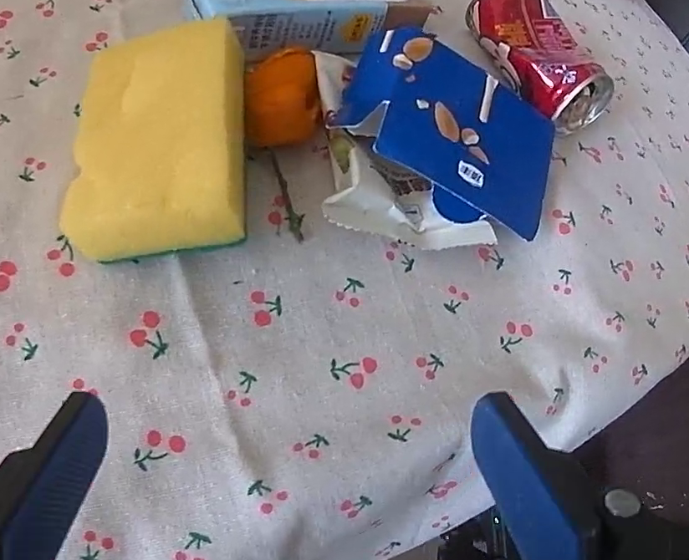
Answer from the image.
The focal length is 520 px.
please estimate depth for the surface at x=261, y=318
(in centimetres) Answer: 18.8 cm, roughly.
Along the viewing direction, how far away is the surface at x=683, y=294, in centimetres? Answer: About 24.7 cm.
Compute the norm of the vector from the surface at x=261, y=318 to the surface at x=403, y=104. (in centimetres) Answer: Estimated: 10.3 cm.
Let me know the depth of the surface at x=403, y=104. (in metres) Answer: Close to 0.201 m.
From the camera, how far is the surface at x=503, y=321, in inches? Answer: 8.7 in.
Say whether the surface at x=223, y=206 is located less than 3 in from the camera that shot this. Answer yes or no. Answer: No
